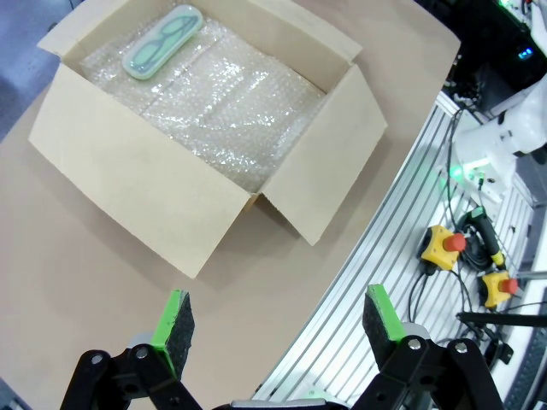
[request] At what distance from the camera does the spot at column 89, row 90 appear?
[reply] About 34.5 cm
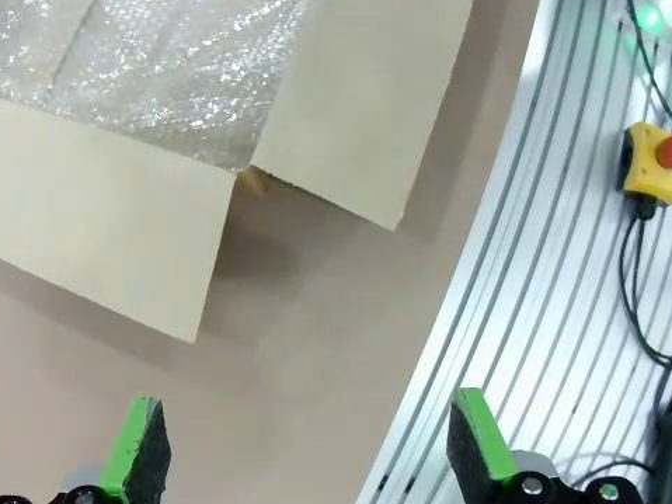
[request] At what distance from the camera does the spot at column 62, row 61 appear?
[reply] About 38.7 cm
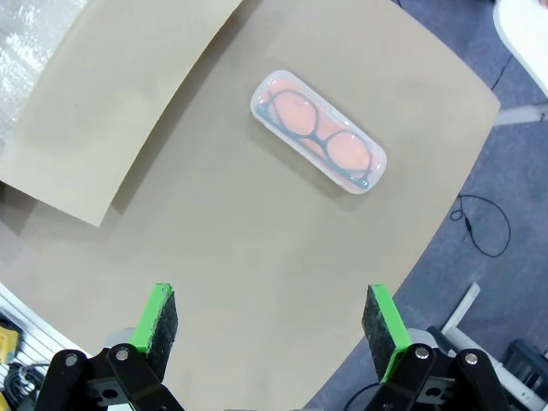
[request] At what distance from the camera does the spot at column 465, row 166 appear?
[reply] About 39.1 cm
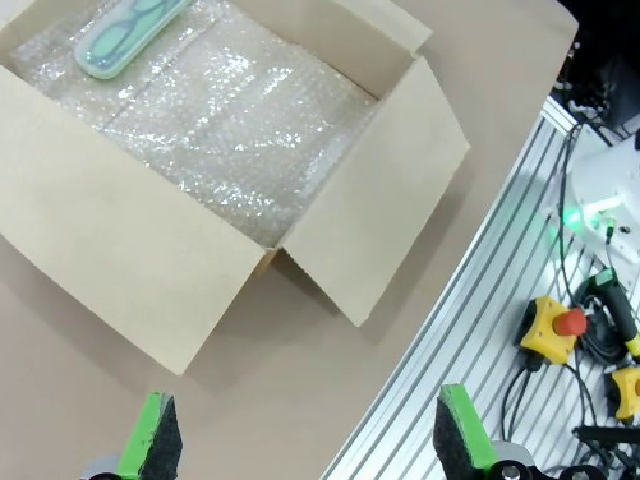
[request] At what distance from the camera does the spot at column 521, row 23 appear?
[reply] About 63.7 cm
